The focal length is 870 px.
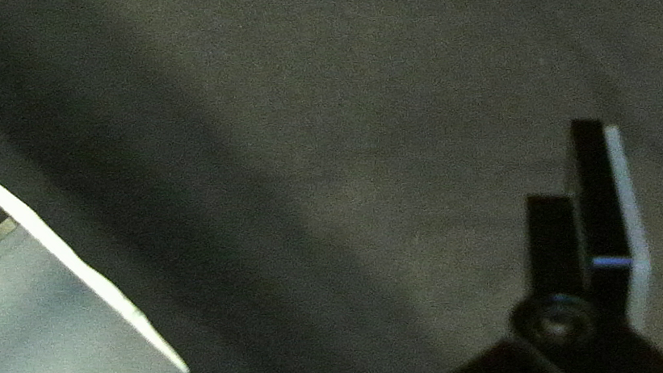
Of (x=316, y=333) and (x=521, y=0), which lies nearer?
(x=521, y=0)

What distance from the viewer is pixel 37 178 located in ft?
1.501

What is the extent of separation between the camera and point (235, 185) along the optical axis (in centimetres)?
36.5

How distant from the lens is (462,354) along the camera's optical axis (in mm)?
353

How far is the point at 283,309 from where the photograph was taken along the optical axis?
0.408 metres

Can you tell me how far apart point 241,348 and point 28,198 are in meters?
0.132

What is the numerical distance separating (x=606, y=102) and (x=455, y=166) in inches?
2.57

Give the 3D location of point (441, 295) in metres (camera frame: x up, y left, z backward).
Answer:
(-0.042, -0.042, -0.335)

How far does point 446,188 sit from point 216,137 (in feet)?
0.335

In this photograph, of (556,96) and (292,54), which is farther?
(292,54)

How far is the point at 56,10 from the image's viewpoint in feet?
1.157

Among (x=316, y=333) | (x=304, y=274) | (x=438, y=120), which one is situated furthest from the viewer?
(x=316, y=333)

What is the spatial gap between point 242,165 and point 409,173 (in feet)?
0.270

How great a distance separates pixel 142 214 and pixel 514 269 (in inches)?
7.66

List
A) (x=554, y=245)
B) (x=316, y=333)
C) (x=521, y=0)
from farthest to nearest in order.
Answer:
(x=316, y=333) > (x=521, y=0) > (x=554, y=245)

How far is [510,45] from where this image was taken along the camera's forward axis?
236mm

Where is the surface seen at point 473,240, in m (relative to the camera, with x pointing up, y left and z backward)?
(-0.019, -0.049, -0.301)

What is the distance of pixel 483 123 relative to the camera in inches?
10.30

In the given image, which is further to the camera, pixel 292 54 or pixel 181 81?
pixel 181 81

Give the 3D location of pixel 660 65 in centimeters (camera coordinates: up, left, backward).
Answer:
(3.1, -8.3, -21.1)

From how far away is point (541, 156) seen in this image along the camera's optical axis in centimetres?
25.6

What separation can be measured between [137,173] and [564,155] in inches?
8.42

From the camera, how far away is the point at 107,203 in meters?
0.436
